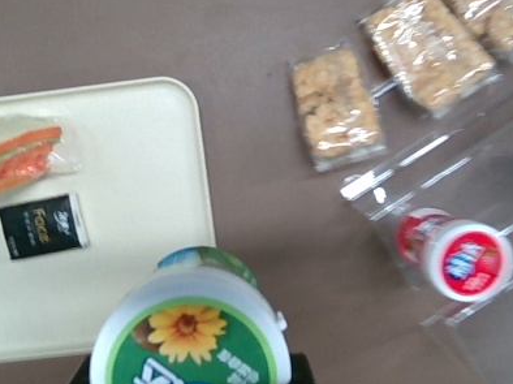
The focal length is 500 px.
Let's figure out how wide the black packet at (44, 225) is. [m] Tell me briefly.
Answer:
The physical width of the black packet at (44, 225) comes out to 0.053 m.
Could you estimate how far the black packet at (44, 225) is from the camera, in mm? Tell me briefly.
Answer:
Looking through the camera, the black packet at (44, 225) is about 481 mm away.
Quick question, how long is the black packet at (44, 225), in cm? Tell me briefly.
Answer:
At its longest, the black packet at (44, 225) measures roughly 7.6 cm.
